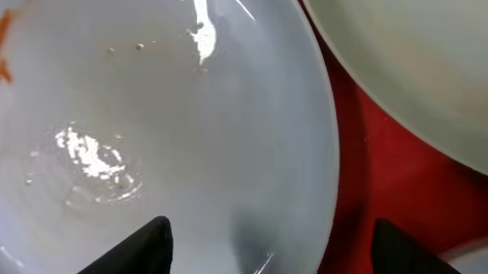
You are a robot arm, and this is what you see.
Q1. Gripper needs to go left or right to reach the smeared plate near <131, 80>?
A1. The answer is left.

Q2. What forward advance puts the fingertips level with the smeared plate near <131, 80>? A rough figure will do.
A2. Estimated 5 centimeters.

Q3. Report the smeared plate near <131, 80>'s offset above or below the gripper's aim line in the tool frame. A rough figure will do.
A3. It's 3 centimeters up.

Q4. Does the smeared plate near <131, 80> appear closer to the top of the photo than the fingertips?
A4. Yes.

